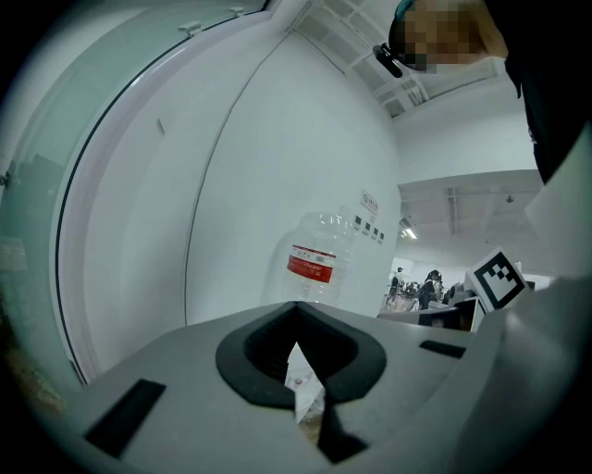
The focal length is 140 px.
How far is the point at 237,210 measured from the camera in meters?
0.529

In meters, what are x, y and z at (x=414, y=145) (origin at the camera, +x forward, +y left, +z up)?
(1.266, -1.497, 1.134)

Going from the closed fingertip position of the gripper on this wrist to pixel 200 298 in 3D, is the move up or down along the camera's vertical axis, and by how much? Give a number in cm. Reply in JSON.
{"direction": "down", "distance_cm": 19.5}

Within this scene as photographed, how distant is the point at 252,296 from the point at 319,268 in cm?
33.6

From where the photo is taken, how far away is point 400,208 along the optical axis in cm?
137.5

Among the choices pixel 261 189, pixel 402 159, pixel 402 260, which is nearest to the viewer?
pixel 261 189

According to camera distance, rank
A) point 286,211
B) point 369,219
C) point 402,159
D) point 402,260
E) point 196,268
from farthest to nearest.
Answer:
1. point 402,260
2. point 402,159
3. point 369,219
4. point 286,211
5. point 196,268

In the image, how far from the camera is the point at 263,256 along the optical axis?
59.4 cm

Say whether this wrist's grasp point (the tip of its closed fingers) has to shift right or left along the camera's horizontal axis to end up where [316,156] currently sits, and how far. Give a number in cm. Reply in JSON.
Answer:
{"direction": "right", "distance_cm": 10.7}

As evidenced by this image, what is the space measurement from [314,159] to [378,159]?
0.824 meters

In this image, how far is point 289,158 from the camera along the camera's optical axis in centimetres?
63.8

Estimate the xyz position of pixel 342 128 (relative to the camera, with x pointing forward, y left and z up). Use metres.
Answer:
(0.839, -0.335, 0.777)

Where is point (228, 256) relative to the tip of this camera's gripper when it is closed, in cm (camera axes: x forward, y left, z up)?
(40.9, 27.5, -3.2)

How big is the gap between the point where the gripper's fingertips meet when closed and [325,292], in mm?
418

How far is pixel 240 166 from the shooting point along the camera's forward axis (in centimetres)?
52.2

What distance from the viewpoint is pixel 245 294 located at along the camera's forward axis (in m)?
0.557

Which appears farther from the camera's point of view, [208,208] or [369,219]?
[369,219]

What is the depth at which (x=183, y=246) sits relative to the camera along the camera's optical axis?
0.427 meters

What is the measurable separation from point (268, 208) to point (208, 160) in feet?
1.037

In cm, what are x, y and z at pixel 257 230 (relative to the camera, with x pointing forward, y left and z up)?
(57.6, 16.3, 2.2)

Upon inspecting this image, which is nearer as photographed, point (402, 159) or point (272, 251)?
point (272, 251)

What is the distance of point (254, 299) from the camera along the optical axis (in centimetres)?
57.9

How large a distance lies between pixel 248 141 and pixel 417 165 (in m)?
1.801

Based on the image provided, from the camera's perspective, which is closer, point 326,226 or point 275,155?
point 326,226

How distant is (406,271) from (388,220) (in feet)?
19.797

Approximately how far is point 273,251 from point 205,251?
279 mm

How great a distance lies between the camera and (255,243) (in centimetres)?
57.5
